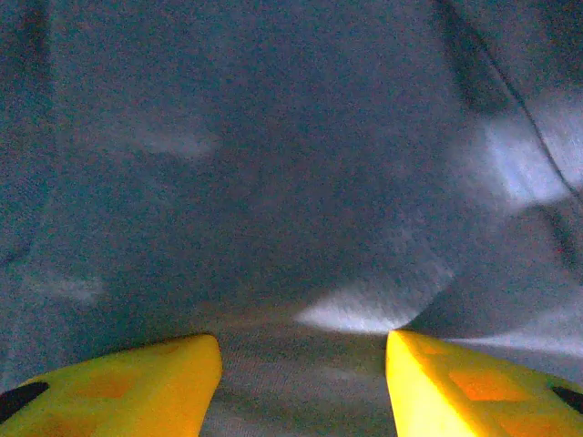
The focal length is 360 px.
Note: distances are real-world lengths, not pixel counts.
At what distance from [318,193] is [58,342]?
6.6cm

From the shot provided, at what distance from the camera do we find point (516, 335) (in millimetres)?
93

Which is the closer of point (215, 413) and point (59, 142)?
point (59, 142)

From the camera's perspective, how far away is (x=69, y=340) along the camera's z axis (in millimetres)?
77

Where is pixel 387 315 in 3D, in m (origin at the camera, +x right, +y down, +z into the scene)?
(0.024, 0.025, 0.089)

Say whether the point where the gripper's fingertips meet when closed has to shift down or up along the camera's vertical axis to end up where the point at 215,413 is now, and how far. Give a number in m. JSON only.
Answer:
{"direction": "down", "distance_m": 0.017}

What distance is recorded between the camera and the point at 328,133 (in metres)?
0.075

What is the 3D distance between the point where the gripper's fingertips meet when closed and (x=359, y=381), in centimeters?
1.9

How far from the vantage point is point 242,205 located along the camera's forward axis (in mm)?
77

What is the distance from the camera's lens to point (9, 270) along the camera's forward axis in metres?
0.073

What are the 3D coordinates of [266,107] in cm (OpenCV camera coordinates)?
(-0.5, -2.2, 7.2)

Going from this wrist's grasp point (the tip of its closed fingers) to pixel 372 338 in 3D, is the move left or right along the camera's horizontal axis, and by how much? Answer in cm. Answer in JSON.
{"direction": "right", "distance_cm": 1.9}

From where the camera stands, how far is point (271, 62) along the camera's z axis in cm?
6.9

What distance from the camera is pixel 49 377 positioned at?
6.6cm

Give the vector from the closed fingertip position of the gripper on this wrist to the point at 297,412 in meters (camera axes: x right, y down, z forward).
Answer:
(0.000, 0.019, 0.003)

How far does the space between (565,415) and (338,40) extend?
2.97 inches

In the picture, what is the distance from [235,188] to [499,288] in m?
0.070

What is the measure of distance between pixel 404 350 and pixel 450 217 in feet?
0.107

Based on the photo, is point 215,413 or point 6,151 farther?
point 215,413

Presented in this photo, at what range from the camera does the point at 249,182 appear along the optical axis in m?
0.076

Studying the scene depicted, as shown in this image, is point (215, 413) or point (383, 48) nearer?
point (383, 48)

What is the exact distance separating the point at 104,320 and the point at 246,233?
0.121 feet

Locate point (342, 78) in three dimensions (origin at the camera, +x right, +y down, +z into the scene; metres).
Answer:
(0.010, -0.028, 0.072)

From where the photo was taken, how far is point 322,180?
0.255 feet

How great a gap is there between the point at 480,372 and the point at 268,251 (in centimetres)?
5.0
